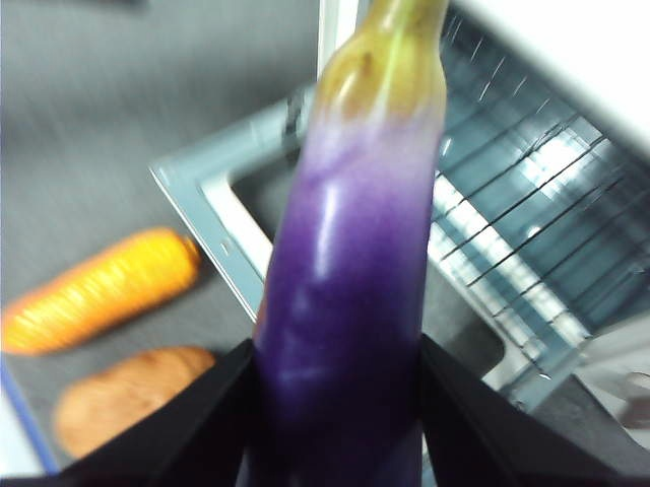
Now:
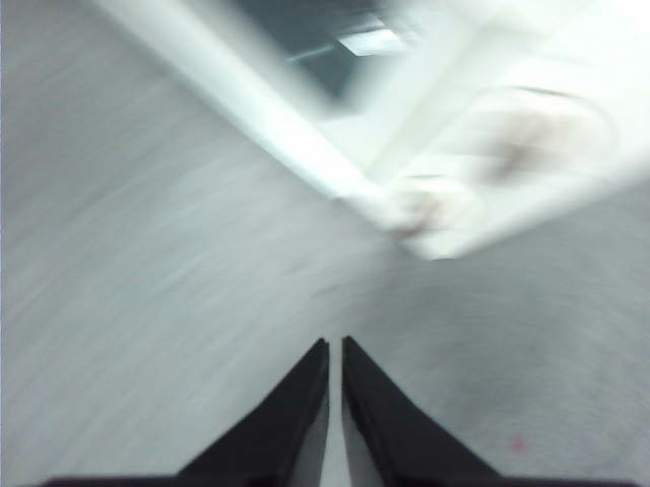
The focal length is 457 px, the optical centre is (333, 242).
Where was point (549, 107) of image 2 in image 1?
out of view
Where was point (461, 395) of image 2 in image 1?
out of view
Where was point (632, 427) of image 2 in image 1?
out of view
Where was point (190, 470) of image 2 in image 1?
on the gripper
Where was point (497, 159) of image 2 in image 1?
out of view
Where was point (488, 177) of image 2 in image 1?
out of view
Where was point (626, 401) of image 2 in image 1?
out of view
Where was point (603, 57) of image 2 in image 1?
out of view
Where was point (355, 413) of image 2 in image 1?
on the gripper
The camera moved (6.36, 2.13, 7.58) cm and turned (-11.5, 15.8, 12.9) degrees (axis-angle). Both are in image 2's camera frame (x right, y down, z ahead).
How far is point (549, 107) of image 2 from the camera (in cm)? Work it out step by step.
Same point in image 1: out of view, so can't triangulate
Depth ~ 15.3 cm
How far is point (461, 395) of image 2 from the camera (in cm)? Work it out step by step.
Same point in image 1: out of view, so can't triangulate
Depth ~ 29.5 cm
